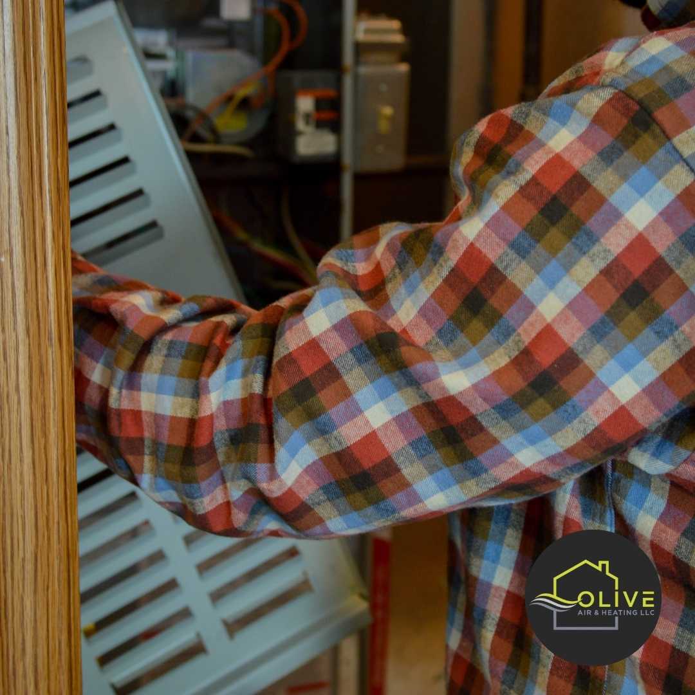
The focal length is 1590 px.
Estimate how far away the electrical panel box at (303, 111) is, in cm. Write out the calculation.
Endpoints: (307, 70), (307, 162)
True size: about 8.8 cm
Size in the image = 162 - 70 = 92 px
Distance from the camera = focal length * true size / size in the image = 1590 * 8.8 / 92 = 152.1 cm
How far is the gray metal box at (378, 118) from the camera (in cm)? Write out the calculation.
Endpoints: (382, 63), (380, 173)
True size: about 10.6 cm
Size in the image = sqrt((382 - 380)^2 + (173 - 63)^2) = 110 px
Distance from the camera = focal length * true size / size in the image = 1590 * 10.6 / 110 = 153.2 cm
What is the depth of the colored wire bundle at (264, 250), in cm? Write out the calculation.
Endpoints: (213, 210), (315, 279)
True size: about 11.9 cm
Size in the image = sqrt((315 - 213)^2 + (279 - 210)^2) = 123 px
Distance from the camera = focal length * true size / size in the image = 1590 * 11.9 / 123 = 153.8 cm
